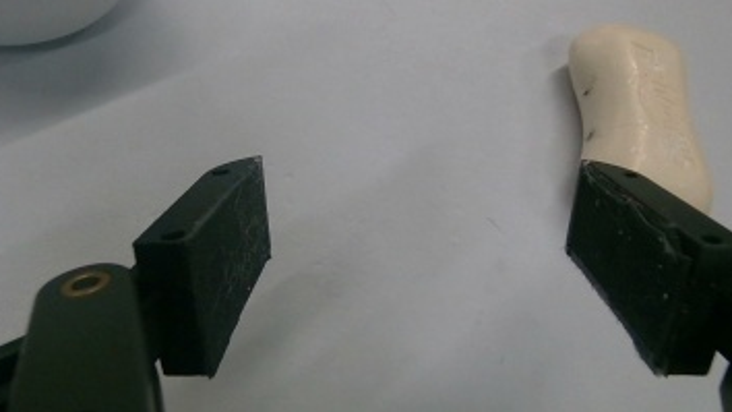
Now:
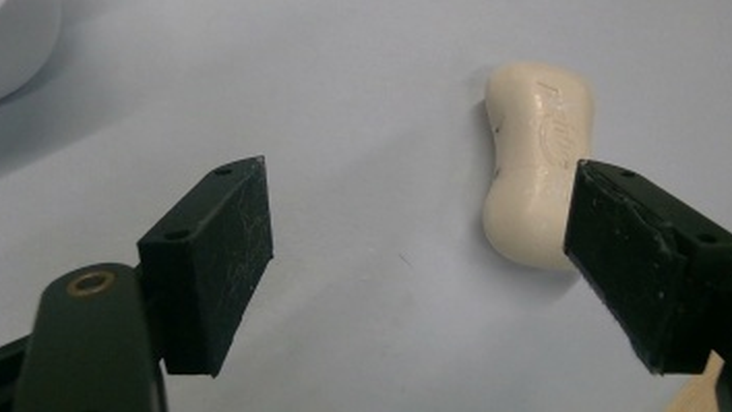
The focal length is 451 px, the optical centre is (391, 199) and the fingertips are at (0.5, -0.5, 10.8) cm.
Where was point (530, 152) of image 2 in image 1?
[631, 111]
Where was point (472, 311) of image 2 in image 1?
[566, 279]
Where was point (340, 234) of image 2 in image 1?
[424, 195]
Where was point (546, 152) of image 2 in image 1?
[648, 111]
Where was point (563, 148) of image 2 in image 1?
[664, 107]
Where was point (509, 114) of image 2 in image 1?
[602, 75]
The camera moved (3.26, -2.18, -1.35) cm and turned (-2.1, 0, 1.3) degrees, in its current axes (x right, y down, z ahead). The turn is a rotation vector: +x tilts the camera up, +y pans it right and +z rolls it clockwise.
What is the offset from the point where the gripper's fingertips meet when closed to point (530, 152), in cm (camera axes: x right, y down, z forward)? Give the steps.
Same point in image 1: (631, 111)
Lens distortion: small
Corrected for the turn = (631, 111) rotated by (2.1, 0, -1.3) degrees = (631, 88)
Shift in x = 631 - 530 = 101 px
Pixels from centre = 631 - 391 = 240 px
Depth = (focal length * move right - pixels from centre * move ahead) / shift = (451 * 3.26 - 240 * (-1.35)) / 101 = (1470.26 - (-324)) / 101 = 1794.26 / 101 = 17.8 cm
Right of the camera = (x - centre x) * depth / focal length = (530 - 391) * 17.8 / 451 = 5.5 cm
Down from the camera = (y - centre y) * depth / focal length = (152 - 199) * 17.8 / 451 = -1.9 cm
From the fingertips = (right, down, depth) - fingertips = (5.5, -1.9, 17.8) - (0.5, -0.5, 10.8) = (5.0, -1.4, 7.0) cm
If I closed now, would that point be between the fingertips? no
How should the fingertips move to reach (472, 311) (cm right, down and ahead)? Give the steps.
Same point in image 1: (566, 279)
Lens distortion: small
Corrected for the turn = (566, 279) rotated by (2.1, 0, -1.3) degrees = (567, 258)
Shift in x = 567 - 472 = 95 px
Pixels from centre = 567 - 391 = 176 px
Depth = (focal length * move right - pixels from centre * move ahead) / shift = (451 * 3.26 - 176 * (-1.35)) / 95 = (1470.26 - (-237.6)) / 95 = 1707.86 / 95 = 18.0 cm
Right of the camera = (x - centre x) * depth / focal length = (472 - 391) * 18.0 / 451 = 3.2 cm
Down from the camera = (y - centre y) * depth / focal length = (311 - 199) * 18.0 / 451 = 4.5 cm
From the fingertips = (right, down, depth) - fingertips = (3.2, 4.5, 18.0) - (0.5, -0.5, 10.8) = (2.7, 5.0, 7.2) cm
If I closed now, would that point be between the fingertips? no
